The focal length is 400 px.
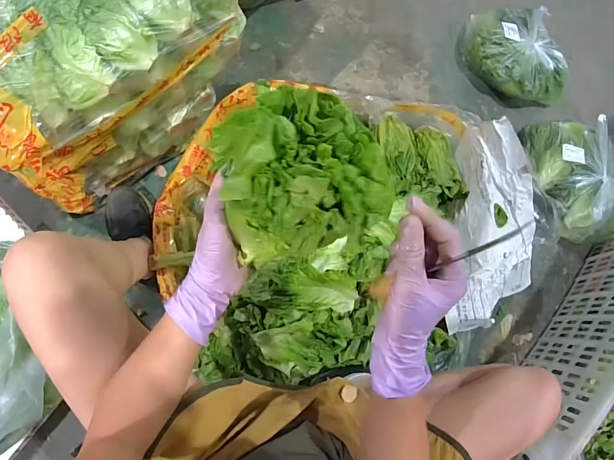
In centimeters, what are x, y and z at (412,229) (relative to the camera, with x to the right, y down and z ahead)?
(8.2, 0.0, 30.3)

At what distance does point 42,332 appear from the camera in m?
0.319

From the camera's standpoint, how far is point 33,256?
328mm

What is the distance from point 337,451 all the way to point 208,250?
1.073 ft

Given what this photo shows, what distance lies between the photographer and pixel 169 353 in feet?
1.176

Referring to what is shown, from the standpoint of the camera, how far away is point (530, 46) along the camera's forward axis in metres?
0.754

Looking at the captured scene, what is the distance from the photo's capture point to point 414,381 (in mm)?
329

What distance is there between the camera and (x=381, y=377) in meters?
0.337

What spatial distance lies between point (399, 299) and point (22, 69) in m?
0.482

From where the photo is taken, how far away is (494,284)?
723 mm

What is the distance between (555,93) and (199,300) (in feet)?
3.136

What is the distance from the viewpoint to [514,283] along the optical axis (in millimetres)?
778

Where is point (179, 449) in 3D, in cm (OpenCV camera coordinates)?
(-13.4, 25.2, 38.8)

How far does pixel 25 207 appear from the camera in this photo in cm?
76.1

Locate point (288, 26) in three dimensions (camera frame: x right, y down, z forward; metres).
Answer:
(-0.025, -0.488, 0.873)

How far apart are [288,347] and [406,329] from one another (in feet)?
1.326

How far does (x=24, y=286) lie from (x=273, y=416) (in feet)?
1.122

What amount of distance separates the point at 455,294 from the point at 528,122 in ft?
2.760
